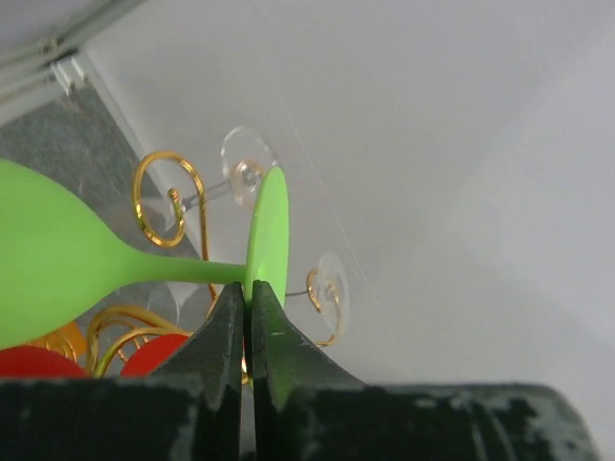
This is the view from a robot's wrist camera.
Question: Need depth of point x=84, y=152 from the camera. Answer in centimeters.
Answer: 59.7 centimeters

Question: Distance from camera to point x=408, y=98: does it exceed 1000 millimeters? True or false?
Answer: false

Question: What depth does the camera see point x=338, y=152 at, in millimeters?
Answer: 639 millimeters

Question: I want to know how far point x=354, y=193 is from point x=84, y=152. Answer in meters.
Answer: 0.372 meters

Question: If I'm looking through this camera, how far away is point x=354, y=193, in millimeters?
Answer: 669 millimeters

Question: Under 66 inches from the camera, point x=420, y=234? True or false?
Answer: true

